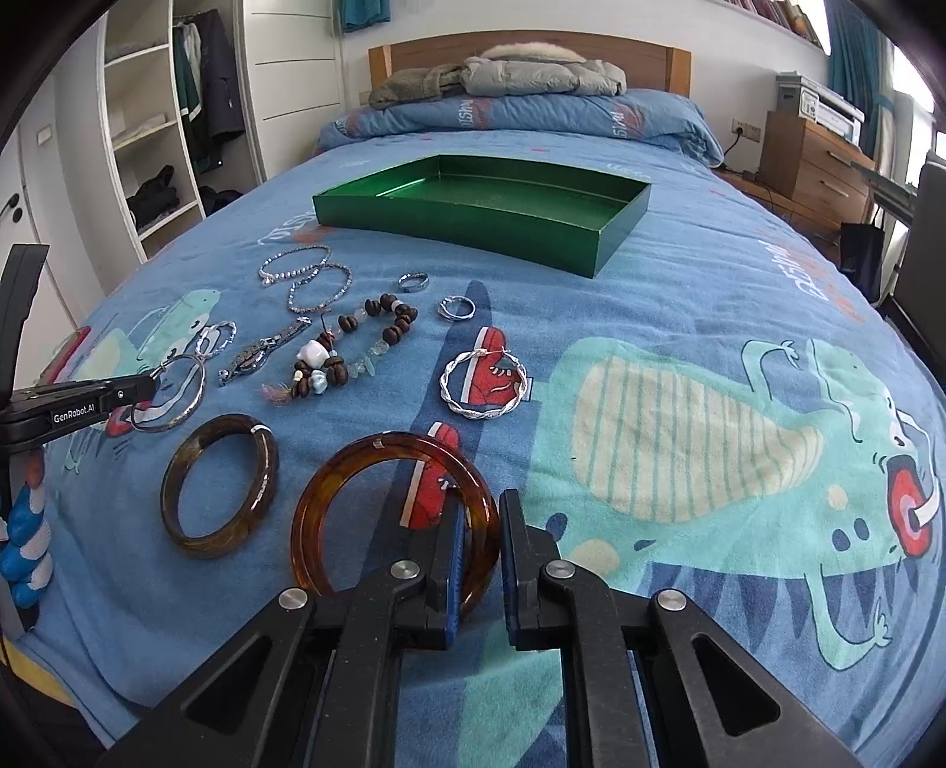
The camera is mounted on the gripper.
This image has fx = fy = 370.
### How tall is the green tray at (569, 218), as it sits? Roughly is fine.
Roughly 3 centimetres.

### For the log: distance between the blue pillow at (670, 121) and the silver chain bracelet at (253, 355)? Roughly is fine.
Roughly 143 centimetres.

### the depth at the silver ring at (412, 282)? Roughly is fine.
Roughly 23 centimetres.

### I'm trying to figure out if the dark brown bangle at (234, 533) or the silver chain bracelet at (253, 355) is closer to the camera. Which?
The dark brown bangle.

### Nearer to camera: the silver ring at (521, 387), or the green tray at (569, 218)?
The silver ring.

